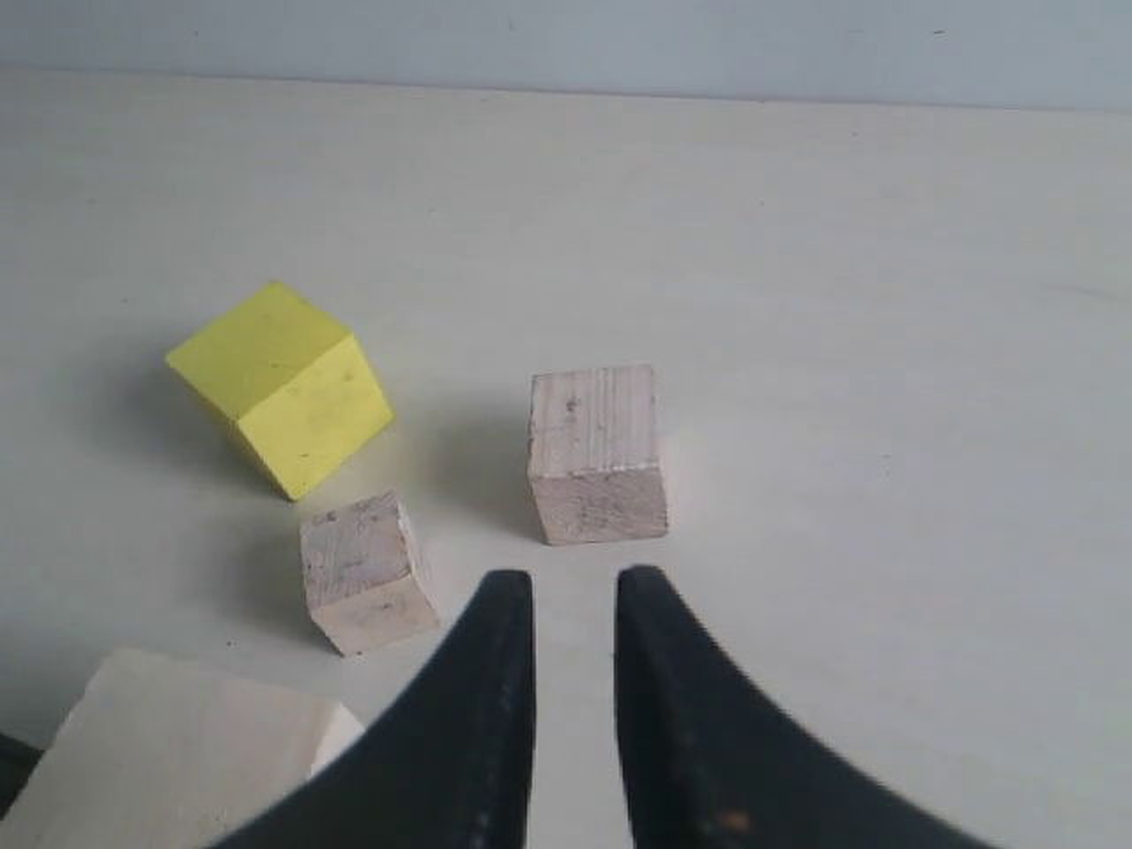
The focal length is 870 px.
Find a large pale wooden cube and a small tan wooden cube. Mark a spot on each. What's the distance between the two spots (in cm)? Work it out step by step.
Large pale wooden cube: at (595, 458), depth ≈ 31.9 cm
Small tan wooden cube: at (363, 566), depth ≈ 31.9 cm
Gap across the image ≈ 9.3 cm
Depth gap = 31.9 - 31.9 = 0.0 cm
Straight-line distance = √(gap across the image² + depth gap²) = √(9.3² + 0.0²) = 9.3 cm
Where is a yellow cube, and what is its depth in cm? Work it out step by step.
Position in the image: (276, 370)
Edge pixels: (229, 312), (349, 454)
Span in pixels = √((349 - 229)² + (454 - 312)²) = 186 px
Real span ≈ 8.3 cm
Distance from the camera = focal length × real span / span in pixels = 870 × 8.3 / 186 = 38.8 cm
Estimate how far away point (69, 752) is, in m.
0.247
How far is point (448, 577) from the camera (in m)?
0.357
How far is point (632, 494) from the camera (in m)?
0.326
